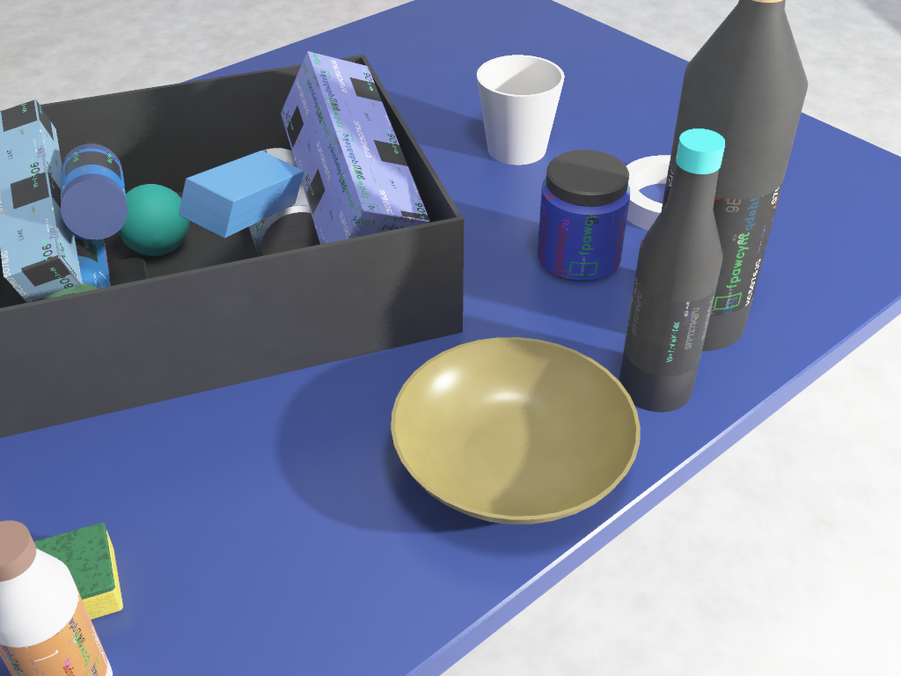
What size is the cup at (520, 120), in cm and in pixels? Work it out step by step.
True size ≈ 11.7 cm
Edges: (520, 55), (520, 164)
Apparent size = 164 - 55 = 109 px
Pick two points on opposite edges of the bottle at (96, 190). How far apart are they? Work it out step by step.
True size ≈ 4.7 cm
Edges: (61, 190), (124, 190)
Apparent size = 124 - 61 = 63 px
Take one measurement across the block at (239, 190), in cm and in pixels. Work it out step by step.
True size ≈ 5.6 cm
Edges: (229, 163), (252, 224)
Apparent size = √((252 - 229)² + (224 - 163)²) = 65 px
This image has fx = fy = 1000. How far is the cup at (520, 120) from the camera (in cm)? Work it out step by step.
Depth = focal length · true size / apparent size = 1000 · 11.7 / 109 = 107.3 cm
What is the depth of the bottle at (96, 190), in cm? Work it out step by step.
Depth = focal length · true size / apparent size = 1000 · 4.7 / 63 = 74.6 cm
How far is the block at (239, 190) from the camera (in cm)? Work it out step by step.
Depth = focal length · true size / apparent size = 1000 · 5.6 / 65 = 86.2 cm
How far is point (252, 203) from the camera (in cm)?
80.6
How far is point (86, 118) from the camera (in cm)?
95.0
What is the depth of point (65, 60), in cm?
288.0
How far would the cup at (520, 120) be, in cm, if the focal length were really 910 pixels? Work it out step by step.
Depth = focal length · true size / apparent size = 910 · 11.7 / 109 = 97.7 cm
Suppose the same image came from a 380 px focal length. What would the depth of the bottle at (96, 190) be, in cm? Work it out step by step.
Depth = focal length · true size / apparent size = 380 · 4.7 / 63 = 28.3 cm
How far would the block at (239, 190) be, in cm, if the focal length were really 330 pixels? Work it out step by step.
Depth = focal length · true size / apparent size = 330 · 5.6 / 65 = 28.4 cm
